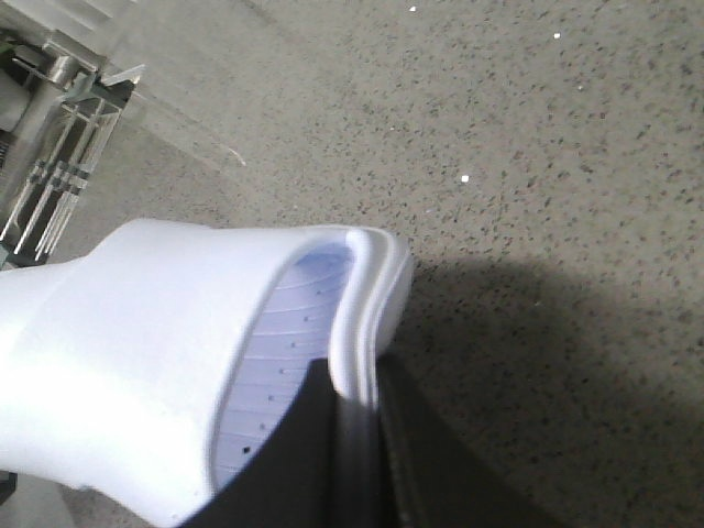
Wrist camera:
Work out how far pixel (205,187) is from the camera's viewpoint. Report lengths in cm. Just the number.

47.4

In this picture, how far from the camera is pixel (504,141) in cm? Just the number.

25.7

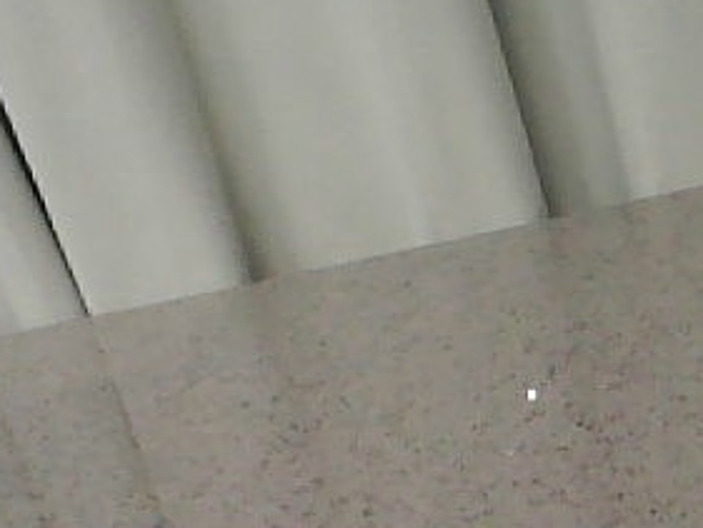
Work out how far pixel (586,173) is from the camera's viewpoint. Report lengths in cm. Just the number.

64.3

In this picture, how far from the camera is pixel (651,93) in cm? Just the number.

61.7

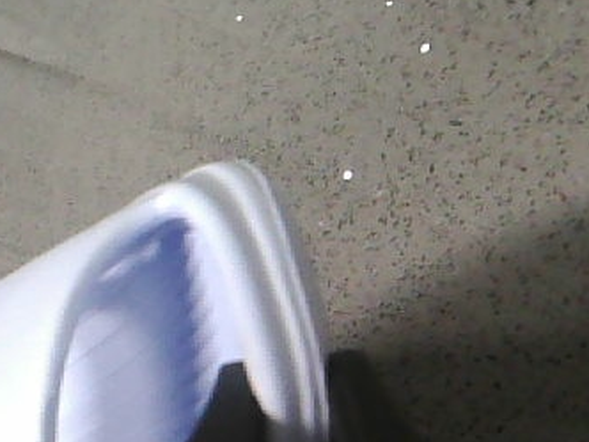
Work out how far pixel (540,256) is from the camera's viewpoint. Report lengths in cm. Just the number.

28.0

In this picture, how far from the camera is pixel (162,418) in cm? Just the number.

15.2

